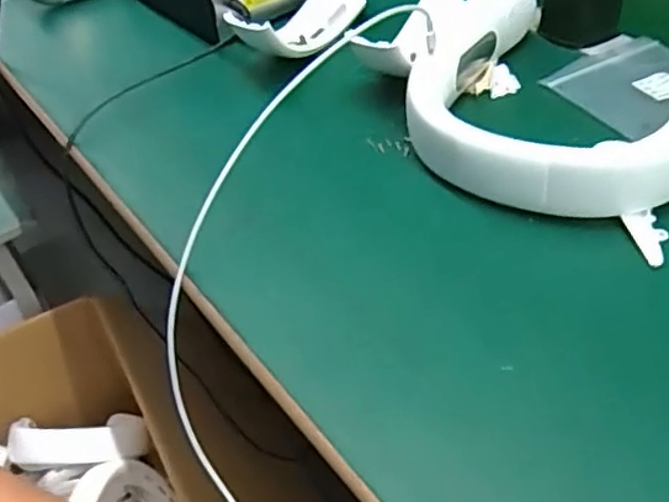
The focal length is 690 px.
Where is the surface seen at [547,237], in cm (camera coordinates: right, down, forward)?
(12.4, -0.8, 40.8)

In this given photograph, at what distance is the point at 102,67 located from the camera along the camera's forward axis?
588 millimetres

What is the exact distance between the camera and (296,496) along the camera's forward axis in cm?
79.0

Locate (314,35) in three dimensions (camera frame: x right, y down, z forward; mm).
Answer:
(-17, -175, 564)

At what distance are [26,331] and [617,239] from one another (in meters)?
0.799

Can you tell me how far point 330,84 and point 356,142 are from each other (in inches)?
3.39

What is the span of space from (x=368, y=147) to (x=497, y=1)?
14.3cm

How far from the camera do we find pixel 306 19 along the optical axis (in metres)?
0.578

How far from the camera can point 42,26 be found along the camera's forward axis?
650 mm

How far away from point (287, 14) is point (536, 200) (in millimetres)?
323

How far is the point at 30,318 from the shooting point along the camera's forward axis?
923 millimetres

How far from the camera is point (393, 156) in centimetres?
46.2

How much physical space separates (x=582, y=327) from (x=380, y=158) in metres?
0.169

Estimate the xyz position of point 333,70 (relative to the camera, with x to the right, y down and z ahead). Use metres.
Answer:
(-0.002, -0.142, 0.548)

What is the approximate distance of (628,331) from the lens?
36.6 cm

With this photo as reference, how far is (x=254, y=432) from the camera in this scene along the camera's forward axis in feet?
2.606

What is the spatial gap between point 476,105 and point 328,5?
162 millimetres

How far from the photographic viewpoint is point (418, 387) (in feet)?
1.307
